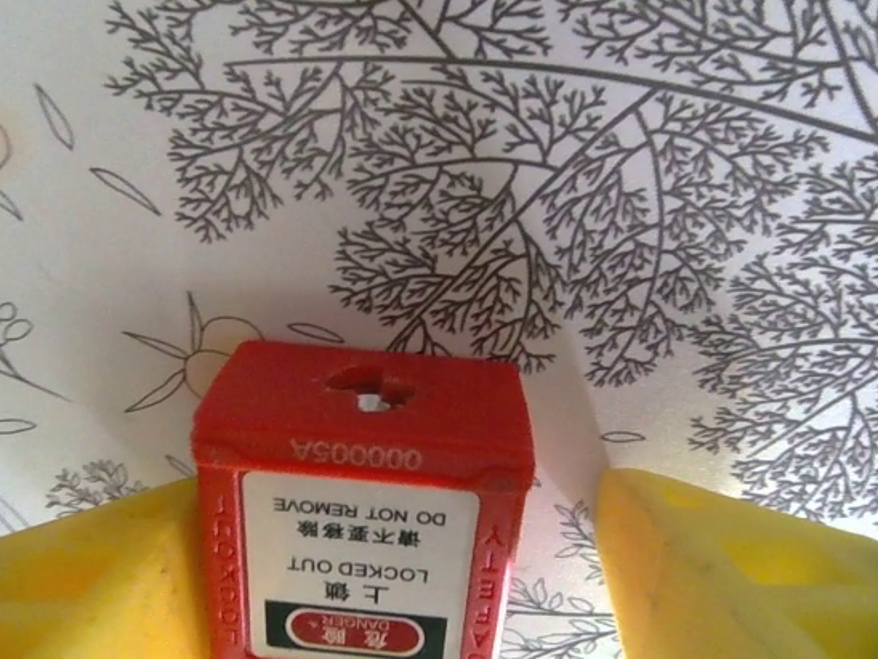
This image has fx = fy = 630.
**Question:** For the white label, what's the left/right correction for the gripper? Answer in millimetres.
**Answer:** I'd say 7 millimeters left.

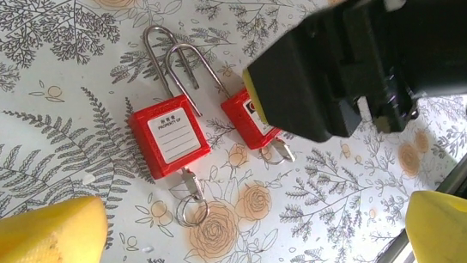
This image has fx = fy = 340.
**Question:** For the padlock at (167, 134), what's the left/right correction for the gripper? Answer in millimetres.
**Answer:** I'd say 56 millimeters left.

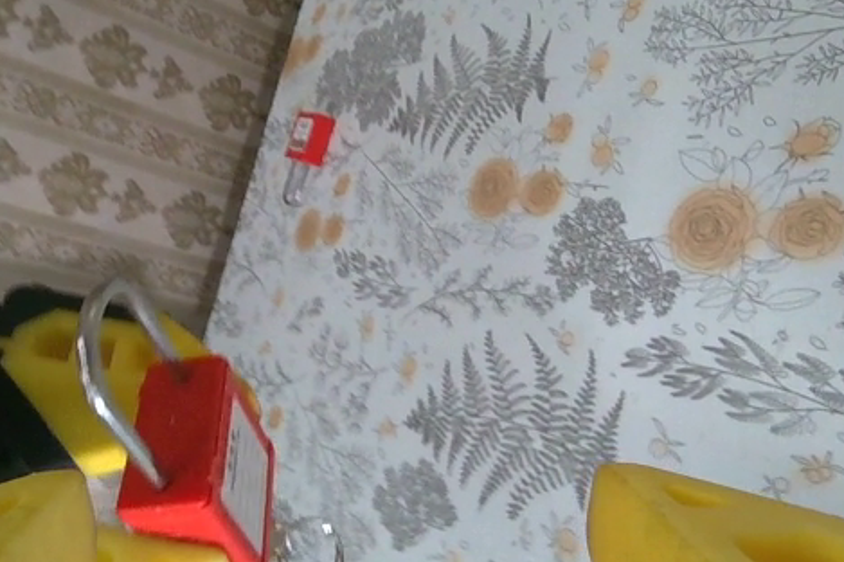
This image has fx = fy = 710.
**Question:** For the padlock at (197, 481), what's the left/right correction for the gripper? Answer in millimetres.
**Answer:** I'd say 29 millimeters left.

